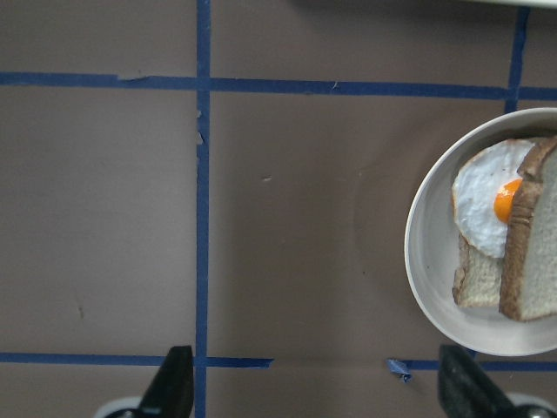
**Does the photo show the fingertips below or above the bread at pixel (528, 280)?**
below

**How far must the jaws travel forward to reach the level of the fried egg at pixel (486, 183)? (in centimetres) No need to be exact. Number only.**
15

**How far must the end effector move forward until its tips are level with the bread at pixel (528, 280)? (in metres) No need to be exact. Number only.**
0.14

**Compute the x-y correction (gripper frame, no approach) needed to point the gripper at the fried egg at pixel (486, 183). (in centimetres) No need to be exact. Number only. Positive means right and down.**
+14, -6

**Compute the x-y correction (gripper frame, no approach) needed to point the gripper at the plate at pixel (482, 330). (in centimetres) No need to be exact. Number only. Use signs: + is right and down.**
+16, +6

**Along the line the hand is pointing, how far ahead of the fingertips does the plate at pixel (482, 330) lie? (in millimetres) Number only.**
179

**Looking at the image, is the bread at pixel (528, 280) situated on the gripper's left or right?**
right

